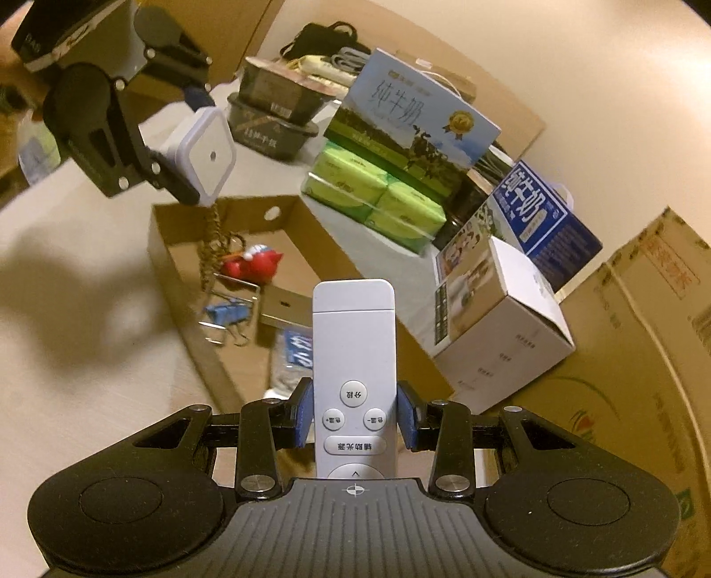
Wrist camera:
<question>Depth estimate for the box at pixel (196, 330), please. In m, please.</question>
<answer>~0.253 m.</answer>
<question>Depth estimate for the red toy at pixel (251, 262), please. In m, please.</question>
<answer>~0.352 m.</answer>
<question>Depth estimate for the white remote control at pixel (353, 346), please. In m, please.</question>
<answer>~0.136 m.</answer>
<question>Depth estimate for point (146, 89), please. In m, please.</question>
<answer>~1.362 m.</answer>
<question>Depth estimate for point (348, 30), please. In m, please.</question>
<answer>~1.164 m.</answer>
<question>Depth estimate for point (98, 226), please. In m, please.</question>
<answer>~0.305 m.</answer>
